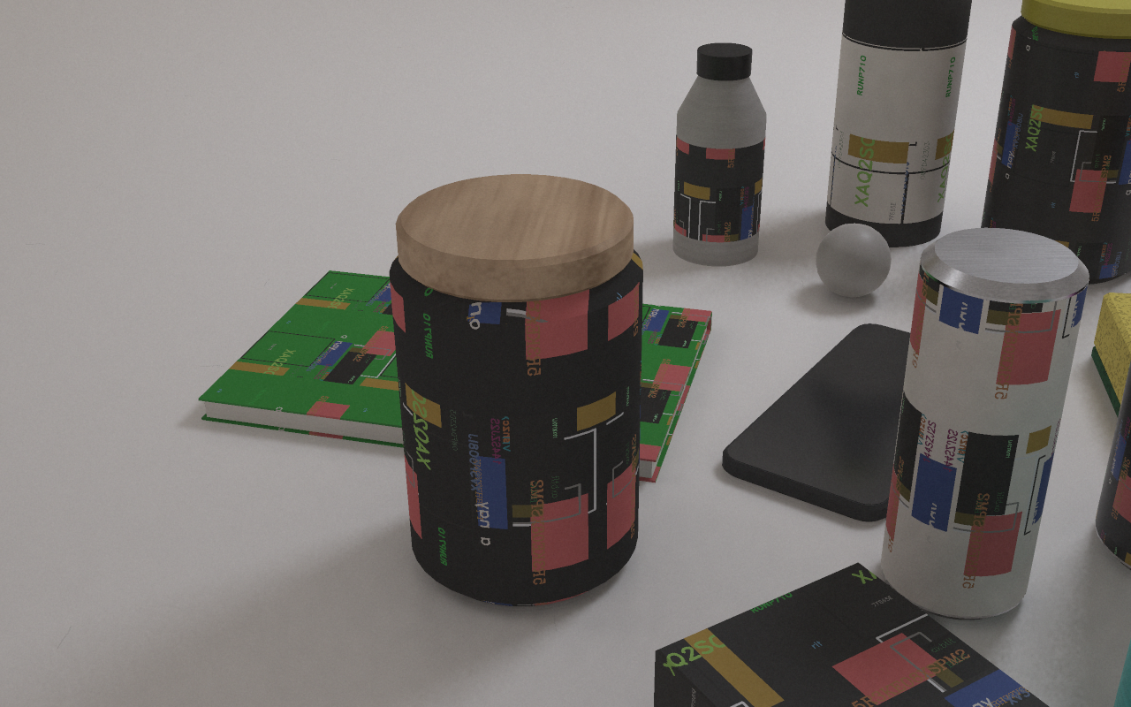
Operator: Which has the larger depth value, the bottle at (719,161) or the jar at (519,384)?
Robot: The bottle.
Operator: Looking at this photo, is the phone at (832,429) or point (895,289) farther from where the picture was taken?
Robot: Point (895,289).
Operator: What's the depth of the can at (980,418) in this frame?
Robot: 42.1 cm.
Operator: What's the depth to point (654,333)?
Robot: 64.0 cm.
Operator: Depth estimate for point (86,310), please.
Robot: 69.6 cm.
